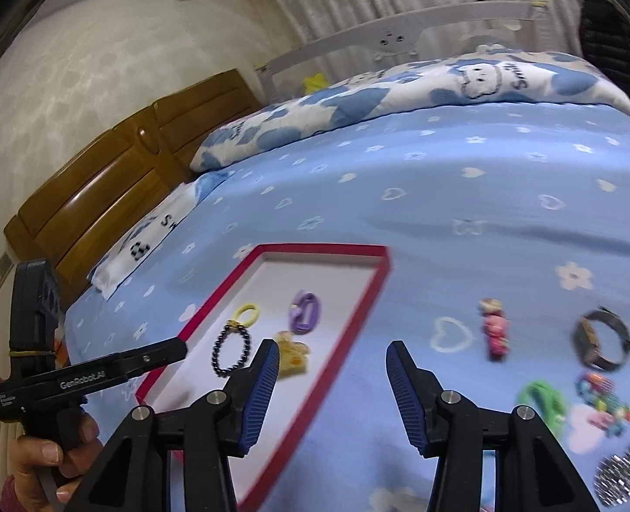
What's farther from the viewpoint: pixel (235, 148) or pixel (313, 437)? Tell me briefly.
Farther: pixel (235, 148)
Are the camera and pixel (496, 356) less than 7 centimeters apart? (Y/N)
N
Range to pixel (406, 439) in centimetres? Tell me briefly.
About 14.1 centimeters from the camera.
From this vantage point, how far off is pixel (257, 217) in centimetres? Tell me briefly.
About 55.9 centimeters from the camera.
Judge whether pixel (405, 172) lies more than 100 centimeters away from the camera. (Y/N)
N
